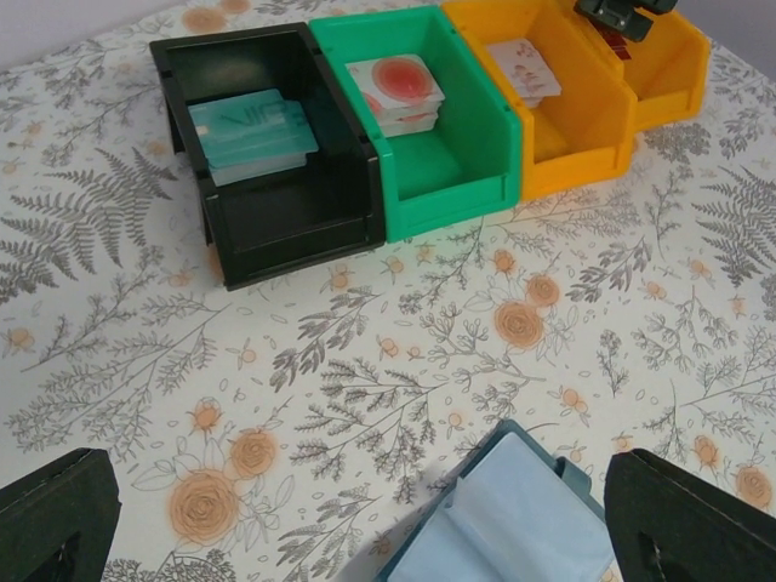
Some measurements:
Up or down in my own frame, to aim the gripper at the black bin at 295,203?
You'd move down.

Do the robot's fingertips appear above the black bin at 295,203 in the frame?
No.

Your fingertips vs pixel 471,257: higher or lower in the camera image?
The fingertips are lower in the camera image.

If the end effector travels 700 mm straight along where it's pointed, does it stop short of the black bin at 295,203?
no

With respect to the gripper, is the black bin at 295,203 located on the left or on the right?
Should be left.

